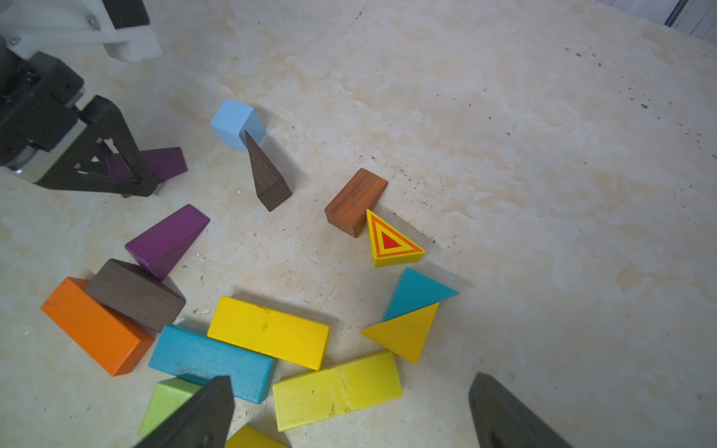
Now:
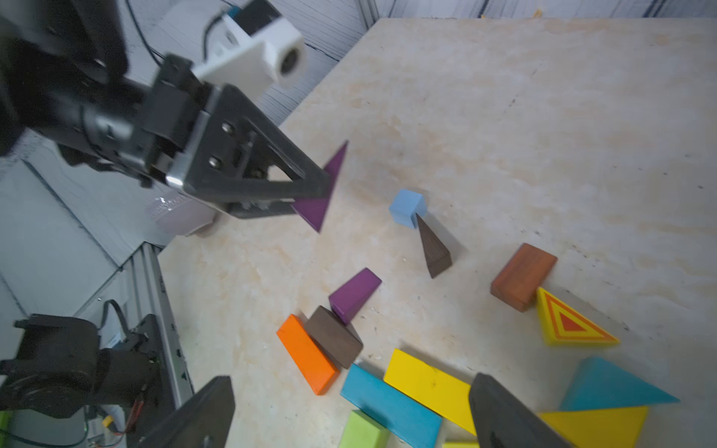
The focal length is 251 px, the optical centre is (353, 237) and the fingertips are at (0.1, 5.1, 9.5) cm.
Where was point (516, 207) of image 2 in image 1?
[356, 131]
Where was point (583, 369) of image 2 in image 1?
[399, 281]
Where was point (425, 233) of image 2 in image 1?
[256, 156]
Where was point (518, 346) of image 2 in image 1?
[351, 270]
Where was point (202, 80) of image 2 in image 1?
out of view
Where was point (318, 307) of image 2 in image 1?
[108, 261]
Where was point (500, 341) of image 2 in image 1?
[335, 269]
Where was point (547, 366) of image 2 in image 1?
[373, 284]
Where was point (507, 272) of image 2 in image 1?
[341, 197]
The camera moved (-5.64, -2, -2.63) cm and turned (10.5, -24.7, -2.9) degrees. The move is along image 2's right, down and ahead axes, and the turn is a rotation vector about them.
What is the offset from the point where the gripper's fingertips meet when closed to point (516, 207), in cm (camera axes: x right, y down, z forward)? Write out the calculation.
Match in image 1: (356, 131)
Lens distortion: small
With the camera's turn undone = (356, 131) rotated by (-10.5, 24.7, 2.9) degrees = (473, 177)
Parallax in x = 473 − 516 = -43 px
Pixels from centre = 473 − 353 = 120 px
Depth = (focal length × move right − pixels from centre × move ahead) ÷ parallax = (251 × (-5.64) − 120 × (-2.63)) ÷ (-43) = (-1415.64 − (-315.6)) ÷ (-43) = -1100.04 ÷ (-43) = 25.6 cm
Right of the camera ≈ 16.6 cm
Down from the camera ≈ -2.9 cm
From the fingertips = (right, down, depth) − fingertips = (16.6, -2.9, 25.6) − (0.1, 5.1, 9.5) = (16.5, -8.0, 16.1) cm
Between the fingers? no
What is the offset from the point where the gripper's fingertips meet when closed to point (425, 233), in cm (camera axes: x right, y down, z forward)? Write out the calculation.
Match in image 1: (256, 156)
Lens distortion: small
With the camera's turn undone = (256, 156) rotated by (-10.5, 24.7, 2.9) degrees = (373, 207)
Parallax in x = 373 − 425 = -52 px
Pixels from centre = 373 − 353 = 20 px
Depth = (focal length × move right − pixels from centre × move ahead) ÷ parallax = (251 × (-5.64) − 20 × (-2.63)) ÷ (-52) = (-1415.64 − (-52.6)) ÷ (-52) = -1363.04 ÷ (-52) = 26.2 cm
Right of the camera = (x − centre x) × depth ÷ focal length = (425 − 353) × 26.2 ÷ 251 = 7.5 cm
Down from the camera = (y − centre y) × depth ÷ focal length = (233 − 237) × 26.2 ÷ 251 = -0.4 cm
From the fingertips = (right, down, depth) − fingertips = (7.5, -0.4, 26.2) − (0.1, 5.1, 9.5) = (7.4, -5.5, 16.7) cm
Between the fingers? no
